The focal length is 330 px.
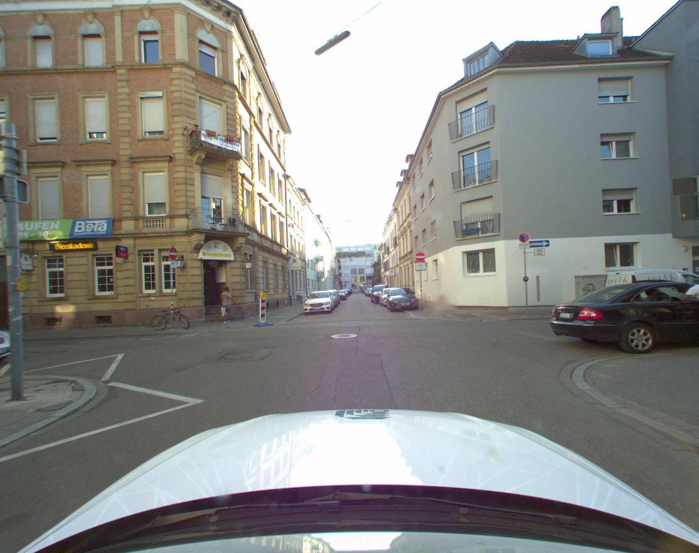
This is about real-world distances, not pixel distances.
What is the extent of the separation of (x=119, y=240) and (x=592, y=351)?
19368 millimetres

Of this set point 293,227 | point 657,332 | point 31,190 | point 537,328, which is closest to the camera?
point 31,190

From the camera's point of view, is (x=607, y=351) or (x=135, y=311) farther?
(x=135, y=311)

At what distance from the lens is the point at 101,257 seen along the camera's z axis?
16828 mm

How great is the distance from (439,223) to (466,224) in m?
3.53

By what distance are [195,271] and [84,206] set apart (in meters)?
6.34

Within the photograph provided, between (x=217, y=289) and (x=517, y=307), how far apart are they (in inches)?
617

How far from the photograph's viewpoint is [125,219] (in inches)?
644

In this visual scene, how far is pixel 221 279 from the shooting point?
1837 cm

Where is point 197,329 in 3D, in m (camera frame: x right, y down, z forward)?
(-6.61, 2.30, 14.47)

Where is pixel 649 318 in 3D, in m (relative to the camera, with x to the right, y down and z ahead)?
(6.08, 0.83, 6.49)

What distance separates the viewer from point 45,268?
661 inches

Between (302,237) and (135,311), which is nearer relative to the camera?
(135,311)

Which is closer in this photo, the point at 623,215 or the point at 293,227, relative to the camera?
the point at 623,215

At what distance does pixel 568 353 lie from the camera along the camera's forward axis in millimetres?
6816

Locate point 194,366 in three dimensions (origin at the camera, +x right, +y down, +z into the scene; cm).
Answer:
(-324, 185, 692)

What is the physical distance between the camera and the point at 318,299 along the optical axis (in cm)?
2163

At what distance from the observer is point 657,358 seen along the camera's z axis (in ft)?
19.2

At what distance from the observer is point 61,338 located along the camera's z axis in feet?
45.6

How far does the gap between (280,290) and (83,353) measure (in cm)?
1782

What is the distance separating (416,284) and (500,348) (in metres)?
22.6

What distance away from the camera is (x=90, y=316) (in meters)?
16.4

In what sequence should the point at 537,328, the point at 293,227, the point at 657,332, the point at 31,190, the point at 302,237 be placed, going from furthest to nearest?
the point at 302,237
the point at 293,227
the point at 537,328
the point at 657,332
the point at 31,190
